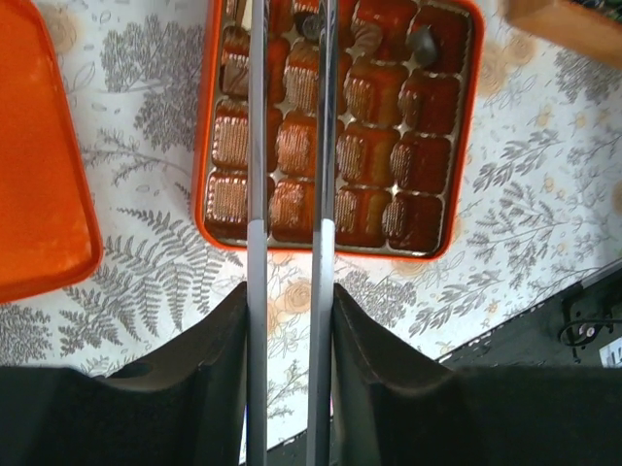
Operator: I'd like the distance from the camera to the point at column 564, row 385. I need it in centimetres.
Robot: 3.4 centimetres.
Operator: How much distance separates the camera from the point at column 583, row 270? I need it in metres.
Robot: 0.444 metres.
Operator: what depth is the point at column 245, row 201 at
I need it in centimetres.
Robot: 30.0 centimetres.
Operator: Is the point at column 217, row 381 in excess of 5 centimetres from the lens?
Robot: Yes.
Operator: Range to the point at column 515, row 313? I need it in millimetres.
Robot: 421 millimetres.
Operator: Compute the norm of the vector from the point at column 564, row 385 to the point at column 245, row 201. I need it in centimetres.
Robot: 27.7 centimetres.
